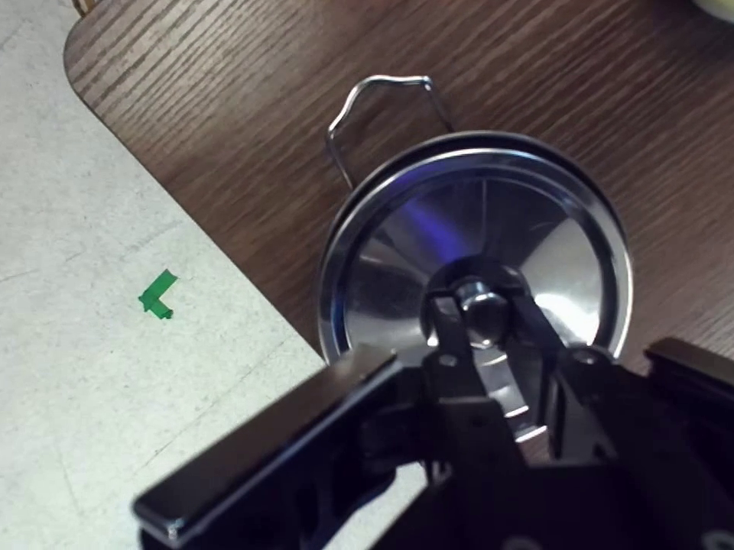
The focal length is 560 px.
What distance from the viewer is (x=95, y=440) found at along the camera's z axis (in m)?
1.009

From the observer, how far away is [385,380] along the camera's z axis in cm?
11.7

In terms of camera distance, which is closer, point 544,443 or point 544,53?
point 544,443

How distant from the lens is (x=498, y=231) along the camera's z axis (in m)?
0.178

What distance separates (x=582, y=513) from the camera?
0.272ft

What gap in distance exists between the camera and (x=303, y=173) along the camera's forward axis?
0.634 ft

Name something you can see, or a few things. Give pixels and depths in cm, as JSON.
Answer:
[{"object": "shiny lid", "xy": [392, 302], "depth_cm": 18.7}]

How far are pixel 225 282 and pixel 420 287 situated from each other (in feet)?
2.612

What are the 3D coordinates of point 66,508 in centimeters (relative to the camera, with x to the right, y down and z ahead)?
(-54.0, 42.2, 104.1)

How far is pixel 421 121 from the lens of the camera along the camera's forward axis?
0.619ft

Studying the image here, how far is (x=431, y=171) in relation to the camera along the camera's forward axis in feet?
0.560

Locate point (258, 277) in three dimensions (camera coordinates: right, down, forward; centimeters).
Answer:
(-3.9, 0.1, 20.2)

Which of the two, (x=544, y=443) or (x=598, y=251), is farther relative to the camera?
(x=598, y=251)

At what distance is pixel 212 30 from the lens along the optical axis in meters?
0.181

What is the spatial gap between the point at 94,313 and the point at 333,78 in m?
0.893

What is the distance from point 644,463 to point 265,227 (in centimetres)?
14.5

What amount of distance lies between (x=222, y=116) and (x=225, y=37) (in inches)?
0.96

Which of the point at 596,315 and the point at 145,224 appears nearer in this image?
the point at 596,315
